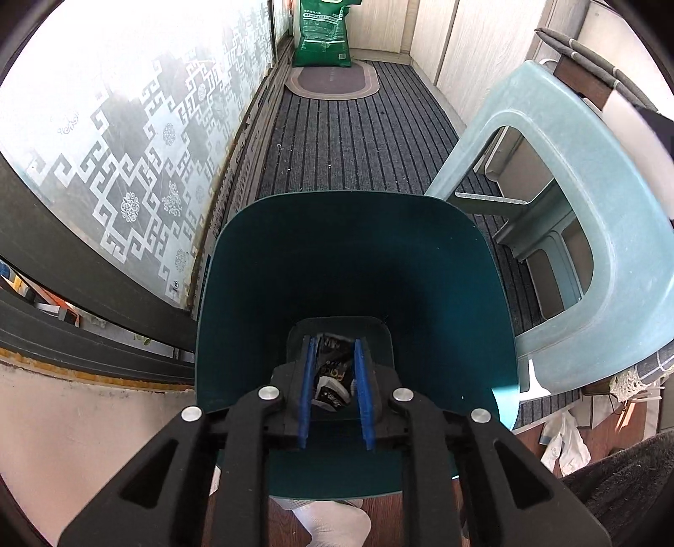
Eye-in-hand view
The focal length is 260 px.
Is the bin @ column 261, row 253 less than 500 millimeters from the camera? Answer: Yes.
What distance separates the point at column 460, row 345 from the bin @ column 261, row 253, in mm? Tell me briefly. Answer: Somewhere around 215 millimeters.
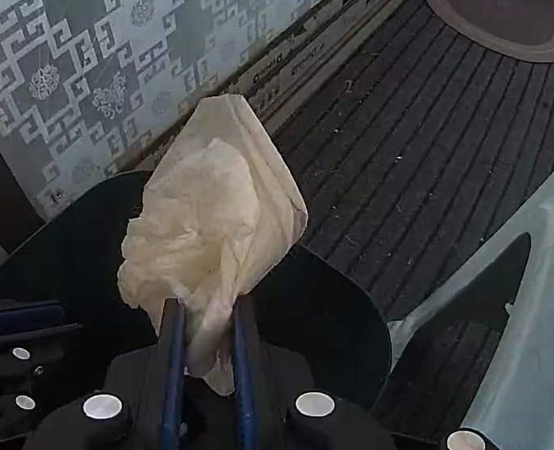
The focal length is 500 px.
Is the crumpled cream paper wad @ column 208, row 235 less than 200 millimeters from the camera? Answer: Yes.
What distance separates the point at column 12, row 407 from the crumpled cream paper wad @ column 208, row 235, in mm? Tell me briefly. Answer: Somewhere around 91 millimeters.
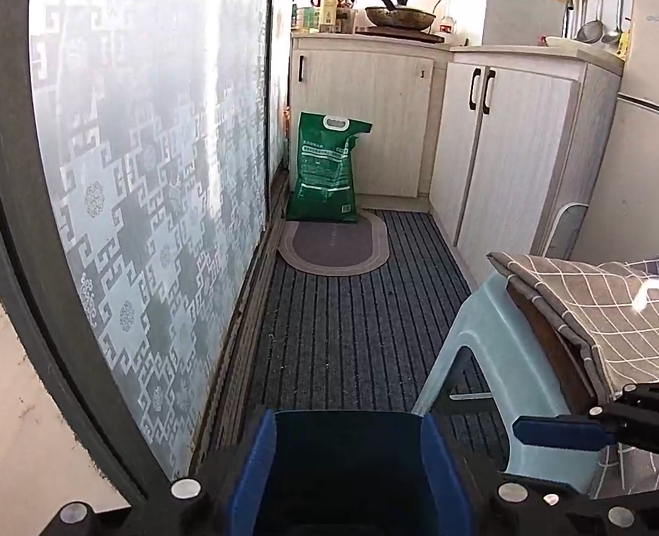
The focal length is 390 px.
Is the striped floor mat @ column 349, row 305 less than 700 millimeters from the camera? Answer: No.
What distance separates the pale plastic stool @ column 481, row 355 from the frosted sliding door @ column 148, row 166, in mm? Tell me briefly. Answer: Somewhere around 389 millimeters.
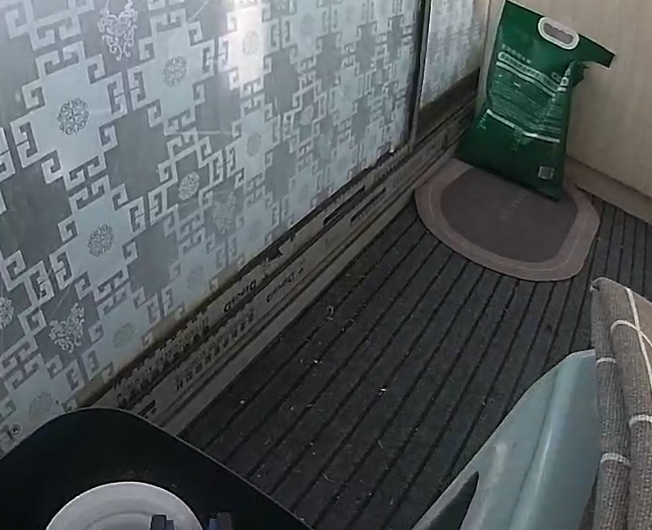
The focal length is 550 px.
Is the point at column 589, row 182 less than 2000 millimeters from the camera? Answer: Yes.
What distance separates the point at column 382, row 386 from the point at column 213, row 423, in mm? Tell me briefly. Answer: Somewhere around 233 millimeters.
